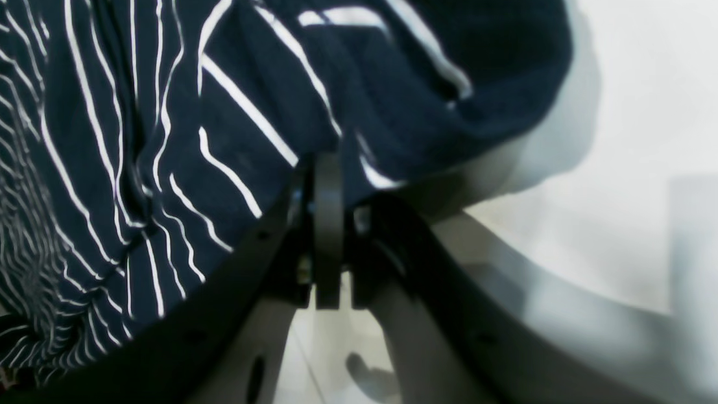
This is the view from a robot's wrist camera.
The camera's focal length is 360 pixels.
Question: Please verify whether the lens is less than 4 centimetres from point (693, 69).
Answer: No.

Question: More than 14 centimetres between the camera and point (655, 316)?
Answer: No.

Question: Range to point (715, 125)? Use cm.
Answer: Roughly 6.8 centimetres.

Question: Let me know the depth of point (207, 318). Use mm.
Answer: Roughly 60 millimetres.

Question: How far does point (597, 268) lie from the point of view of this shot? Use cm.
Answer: Roughly 8.4 centimetres.

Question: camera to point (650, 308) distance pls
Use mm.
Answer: Roughly 80 millimetres.

